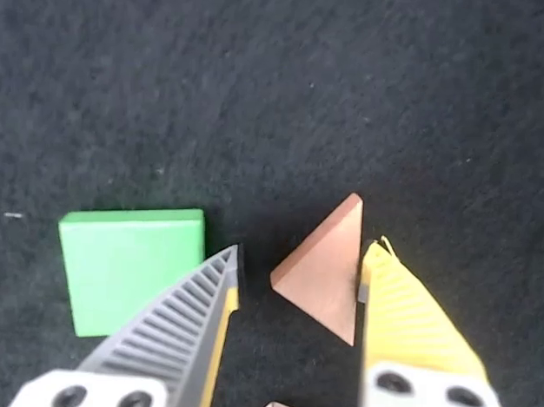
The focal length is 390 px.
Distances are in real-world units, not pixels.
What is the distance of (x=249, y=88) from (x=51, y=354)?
106 mm

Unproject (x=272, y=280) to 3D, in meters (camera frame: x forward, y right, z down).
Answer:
(0.119, 0.000, 0.023)

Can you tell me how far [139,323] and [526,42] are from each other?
11.8 centimetres

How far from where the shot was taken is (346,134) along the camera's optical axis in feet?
0.35

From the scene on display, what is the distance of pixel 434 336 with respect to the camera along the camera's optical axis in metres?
0.09

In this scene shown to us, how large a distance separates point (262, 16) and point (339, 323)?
8.9 cm

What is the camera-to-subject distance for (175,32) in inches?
3.66

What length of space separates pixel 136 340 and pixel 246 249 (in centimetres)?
4.2

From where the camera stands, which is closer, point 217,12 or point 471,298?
point 217,12

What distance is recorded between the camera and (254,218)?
0.11 metres

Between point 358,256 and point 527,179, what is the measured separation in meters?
0.05

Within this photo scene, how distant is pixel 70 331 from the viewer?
0.12 m

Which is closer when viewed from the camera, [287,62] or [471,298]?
[287,62]

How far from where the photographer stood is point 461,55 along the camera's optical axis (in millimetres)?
101

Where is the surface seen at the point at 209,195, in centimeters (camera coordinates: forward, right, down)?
(11.0, -1.7, -0.2)

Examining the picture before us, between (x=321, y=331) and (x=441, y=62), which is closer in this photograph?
(x=441, y=62)

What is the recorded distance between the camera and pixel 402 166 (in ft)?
0.36

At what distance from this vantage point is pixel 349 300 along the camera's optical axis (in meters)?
0.12

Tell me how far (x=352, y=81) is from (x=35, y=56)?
0.253 feet

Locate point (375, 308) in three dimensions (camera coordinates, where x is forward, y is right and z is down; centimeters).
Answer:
(9.8, 2.5, 2.6)

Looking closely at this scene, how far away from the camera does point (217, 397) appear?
0.462ft
